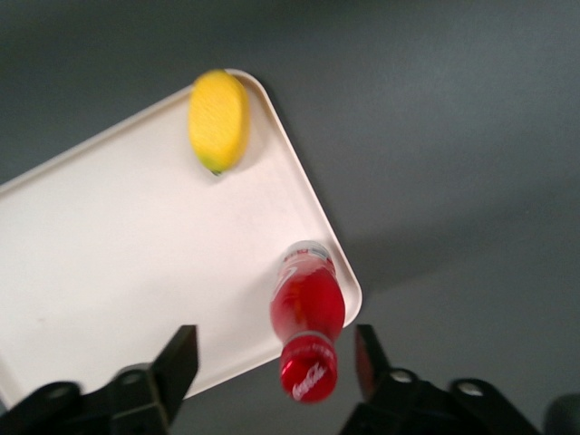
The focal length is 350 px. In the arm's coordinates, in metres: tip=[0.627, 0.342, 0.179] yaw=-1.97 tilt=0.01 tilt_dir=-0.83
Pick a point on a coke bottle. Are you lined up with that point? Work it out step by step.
Coke bottle: pixel (307, 317)
Going straight down, the gripper lands at: (281, 274)
Gap right in the picture ~ 0.016 m
Gap up in the picture ~ -0.007 m
Picture right, in the arm's axes = (cos(yaw), sin(yaw)) = (cos(-1.97), sin(-1.97)) = (-0.389, -0.921)
Picture up, in the arm's axes = (-sin(yaw), cos(yaw)) = (0.921, -0.389)
Move = gap right * picture right + gap up * picture up = 0.016 * (-0.389, -0.921) + (-0.007) * (0.921, -0.389) = (-0.013, -0.012) m
Goal = tip + move = (0.627, 0.342) + (-0.013, -0.012) = (0.614, 0.330) m
Length of the move = sqrt((-0.013)**2 + (-0.012)**2) = 0.018 m
Lined up (within 0.02 m)? 0.018 < 0.02, so yes
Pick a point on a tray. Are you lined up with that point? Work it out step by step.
Tray: pixel (117, 273)
Going straight down, the gripper lands at: (281, 274)
Gap right in the picture ~ -0.168 m
Gap up in the picture ~ -0.021 m
Picture right, in the arm's axes = (cos(yaw), sin(yaw)) = (cos(-1.97), sin(-1.97)) = (-0.389, -0.921)
Picture up, in the arm's axes = (-sin(yaw), cos(yaw)) = (0.921, -0.389)
Move = gap right * picture right + gap up * picture up = -0.168 * (-0.389, -0.921) + (-0.021) * (0.921, -0.389) = (0.046, 0.163) m
Goal = tip + move = (0.627, 0.342) + (0.046, 0.163) = (0.673, 0.505) m
Length of the move = sqrt(0.046**2 + 0.163**2) = 0.169 m
Lined up (within 0.02 m)? 0.169 >= 0.02, so no
